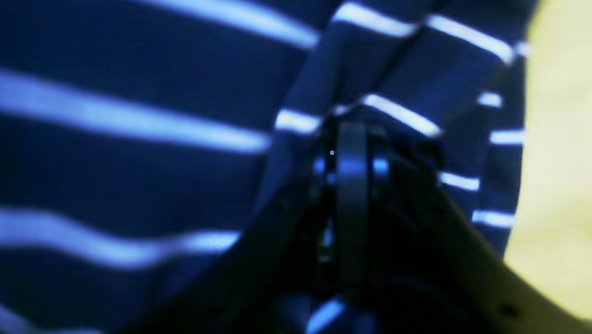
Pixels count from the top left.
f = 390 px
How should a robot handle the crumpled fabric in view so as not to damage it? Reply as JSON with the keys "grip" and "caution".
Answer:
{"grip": "Pinch a raised fold gently but firmly", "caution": "Lift slowly and avoid tugging hard, so the cloth does not snag or stretch"}
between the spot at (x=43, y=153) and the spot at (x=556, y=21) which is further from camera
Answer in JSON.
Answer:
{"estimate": "spot at (x=43, y=153)"}
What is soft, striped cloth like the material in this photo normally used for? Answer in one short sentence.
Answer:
It is normally used for making clothing.
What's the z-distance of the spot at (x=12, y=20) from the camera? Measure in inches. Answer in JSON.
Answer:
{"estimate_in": 5.9}
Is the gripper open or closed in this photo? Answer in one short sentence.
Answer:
It's too dark and blurry around the gripper to tell for sure whether it is open or closed.
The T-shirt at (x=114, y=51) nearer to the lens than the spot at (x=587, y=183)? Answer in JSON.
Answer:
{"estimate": false}
